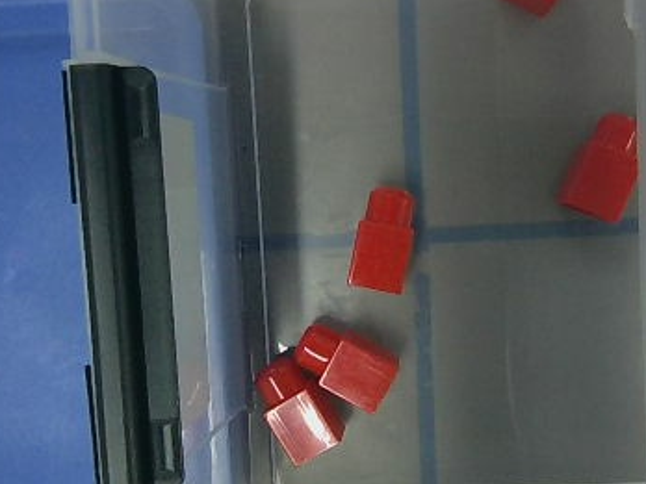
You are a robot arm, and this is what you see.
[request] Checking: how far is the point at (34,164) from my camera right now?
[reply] Roughly 522 millimeters
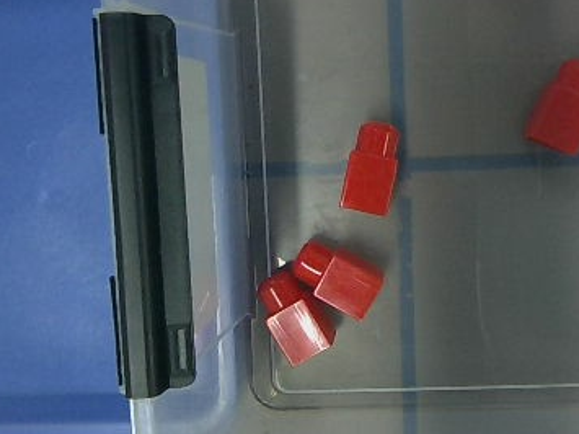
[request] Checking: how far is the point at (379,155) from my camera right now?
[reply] Roughly 473 millimeters
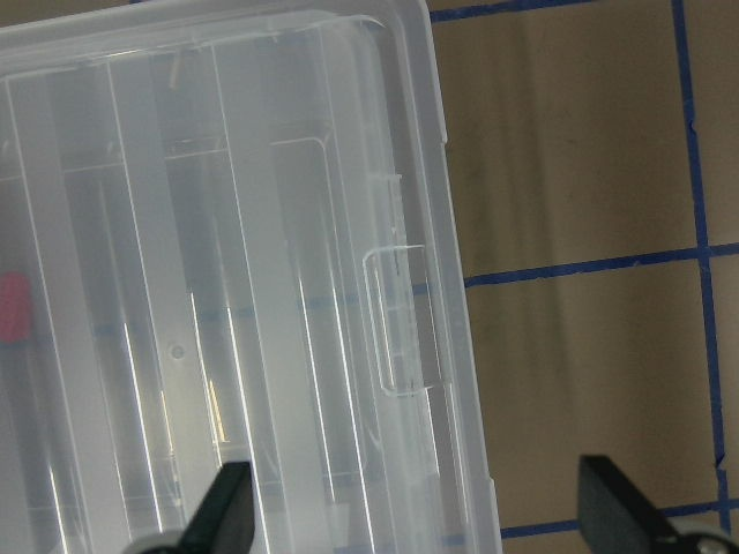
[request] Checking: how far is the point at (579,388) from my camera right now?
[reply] Roughly 498 millimeters
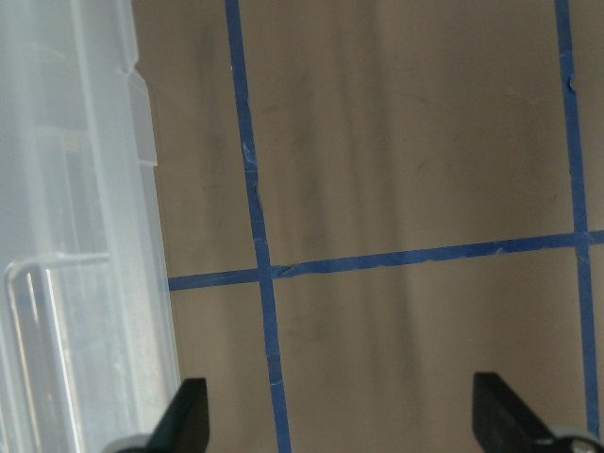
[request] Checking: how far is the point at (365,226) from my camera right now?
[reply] Roughly 328 millimeters
